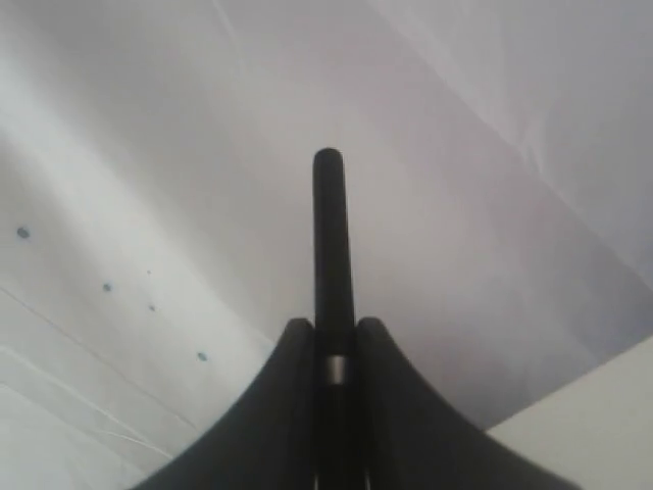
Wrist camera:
1. the depth at the brush at <329, 235>, in centimetres? No need to be exact. Say it as you would aloud.
twelve centimetres
2. What's the straight distance from the point at <640, 87> over to the brush at <329, 235>, in centimetres? No need to be exact. Say it as you would aloud.
twenty-nine centimetres
3. Could you estimate how far the point at <152, 40> is from the camera, in centimetres? No need to be exact. Say it as you would aloud.
thirty-three centimetres
4. Need depth of the point at <224, 258> from the camera. Use centimetres. No need to be exact. Say it as you would aloud.
forty-one centimetres
5. For the point at <318, 175> and the point at <253, 112>, which is farther from the camera?
the point at <253, 112>
6. How far is the point at <224, 258> away from the point at <318, 175>, in centimetres? No need to be exact. Say it as you would aloud.
twenty-eight centimetres
